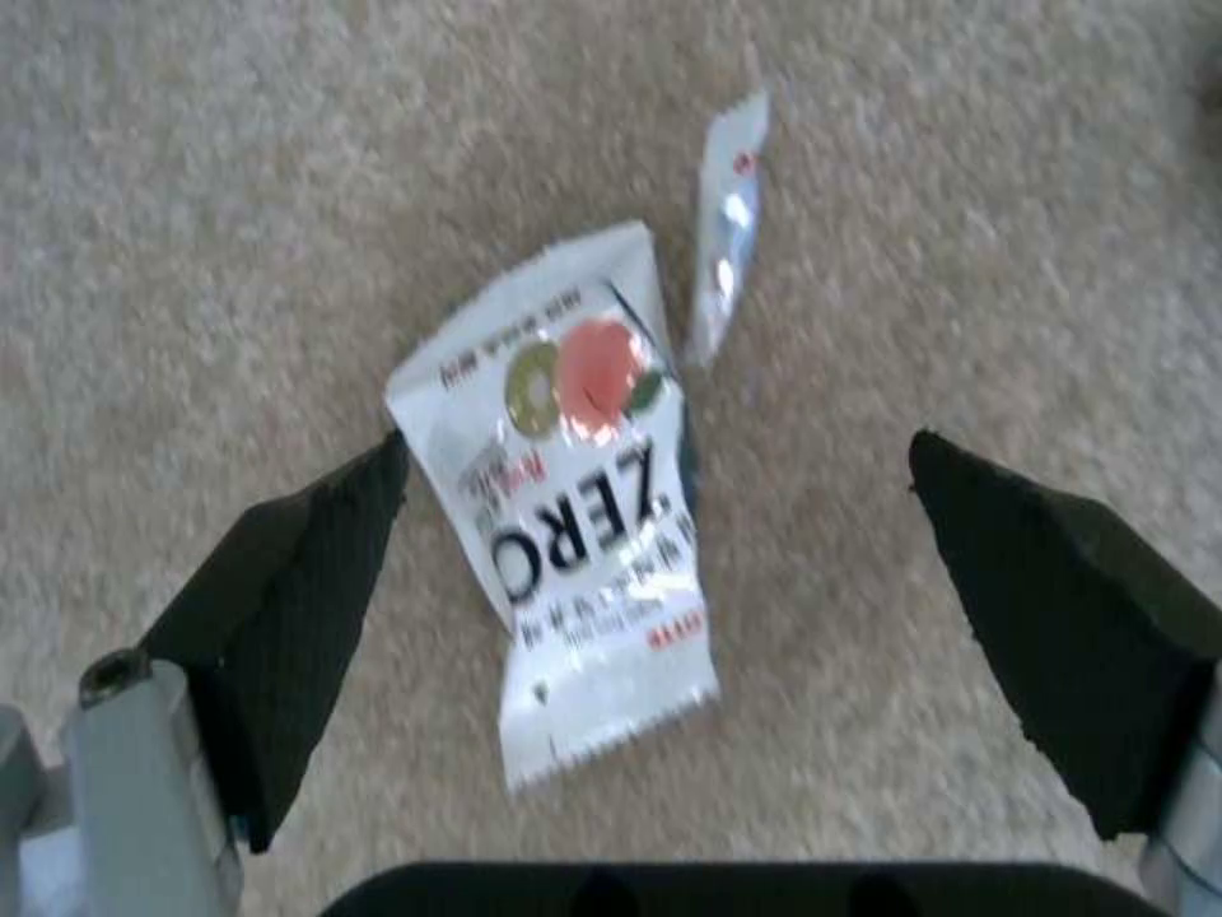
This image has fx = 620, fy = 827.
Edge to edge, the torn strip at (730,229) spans 0.5 inches.
